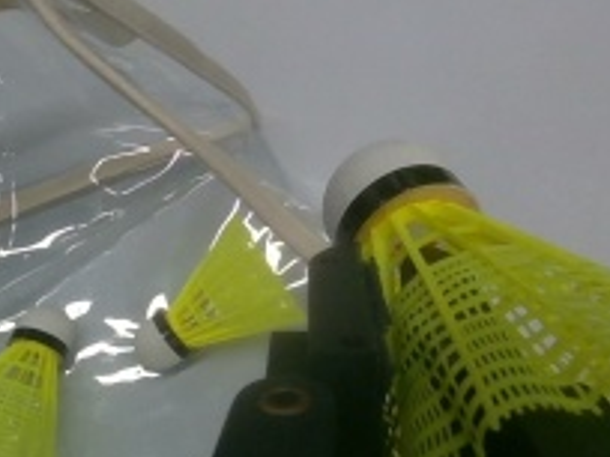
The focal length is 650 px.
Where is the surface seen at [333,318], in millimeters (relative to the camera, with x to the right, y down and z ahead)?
(4, 12, 87)

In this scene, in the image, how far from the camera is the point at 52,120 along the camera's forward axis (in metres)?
0.36

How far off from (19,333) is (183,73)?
173mm

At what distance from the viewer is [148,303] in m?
0.34

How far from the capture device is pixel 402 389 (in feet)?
0.29

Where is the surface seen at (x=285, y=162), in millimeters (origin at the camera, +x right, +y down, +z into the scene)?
(-11, -38, 380)

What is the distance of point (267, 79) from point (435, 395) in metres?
0.34

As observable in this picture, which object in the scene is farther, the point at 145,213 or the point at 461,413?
the point at 145,213

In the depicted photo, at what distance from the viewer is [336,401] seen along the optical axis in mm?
80

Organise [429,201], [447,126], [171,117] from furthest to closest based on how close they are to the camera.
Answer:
[447,126] > [171,117] > [429,201]

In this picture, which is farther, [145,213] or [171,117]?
[145,213]

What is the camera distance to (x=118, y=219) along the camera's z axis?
13.72 inches

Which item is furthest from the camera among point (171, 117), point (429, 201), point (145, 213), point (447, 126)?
point (447, 126)

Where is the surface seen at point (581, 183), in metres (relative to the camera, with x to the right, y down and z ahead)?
(0.180, -0.029, 0.420)

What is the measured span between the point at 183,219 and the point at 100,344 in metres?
0.08

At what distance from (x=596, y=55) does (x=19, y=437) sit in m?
0.43

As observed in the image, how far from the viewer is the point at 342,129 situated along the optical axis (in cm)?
39.5

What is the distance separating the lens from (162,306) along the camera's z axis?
339 millimetres

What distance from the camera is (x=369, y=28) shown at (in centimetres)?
42.3

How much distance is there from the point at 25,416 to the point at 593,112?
39.1 cm

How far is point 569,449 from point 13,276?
31.8 cm

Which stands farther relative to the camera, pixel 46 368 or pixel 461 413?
pixel 46 368

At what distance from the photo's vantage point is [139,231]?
1.146 ft
